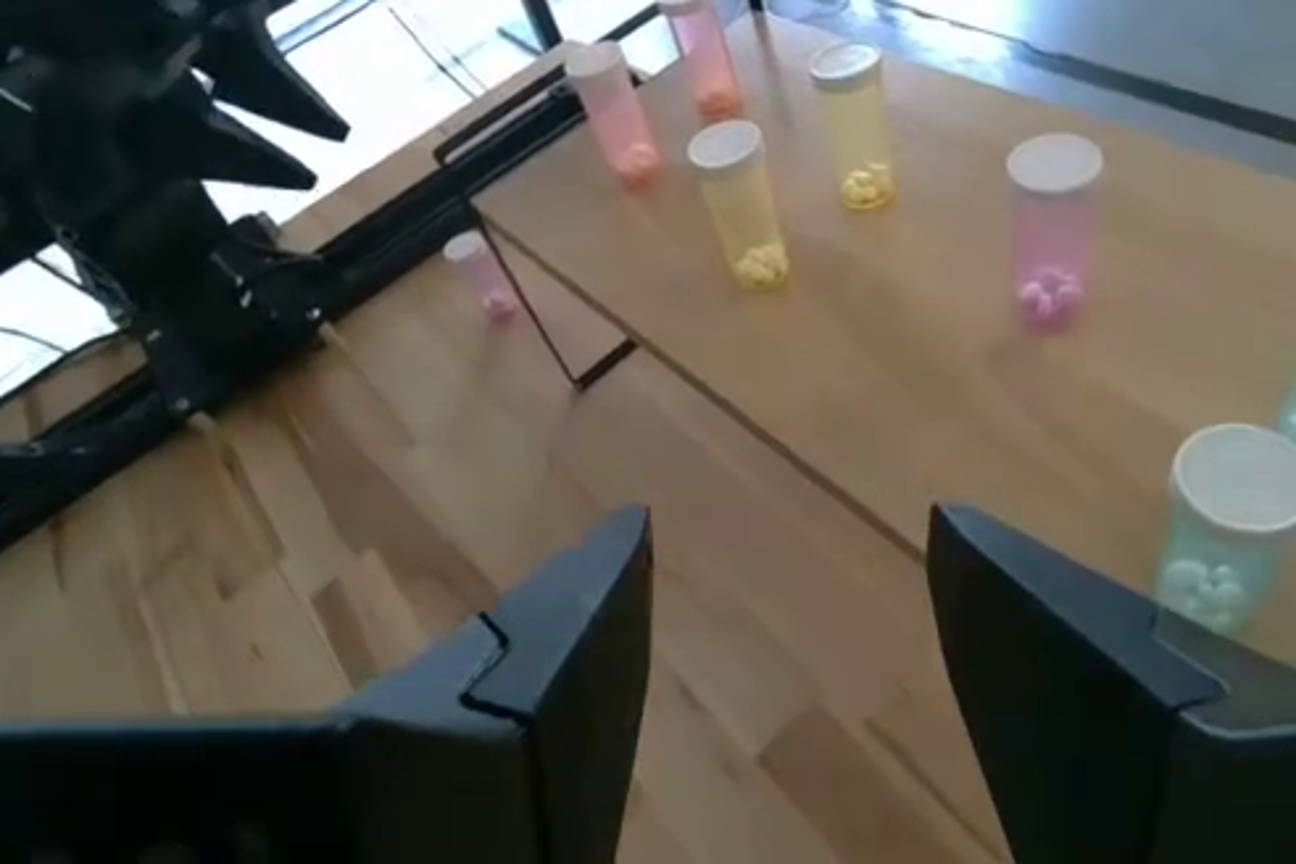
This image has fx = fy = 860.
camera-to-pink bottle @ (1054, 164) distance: 9.7 in
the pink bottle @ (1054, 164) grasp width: 0.9 in
